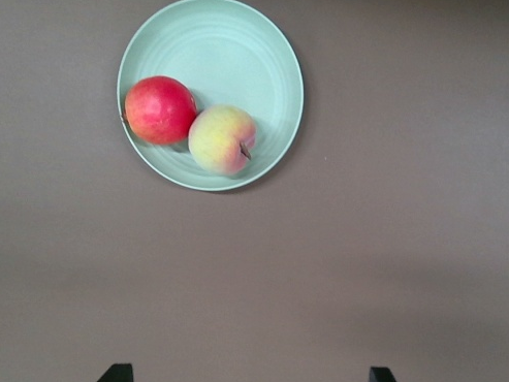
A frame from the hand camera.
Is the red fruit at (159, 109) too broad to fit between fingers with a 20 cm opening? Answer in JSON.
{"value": false}
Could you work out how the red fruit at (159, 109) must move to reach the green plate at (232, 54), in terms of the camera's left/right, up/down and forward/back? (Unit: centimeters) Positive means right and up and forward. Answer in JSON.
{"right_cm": 7.4, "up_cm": 8.5, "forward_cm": 5.2}
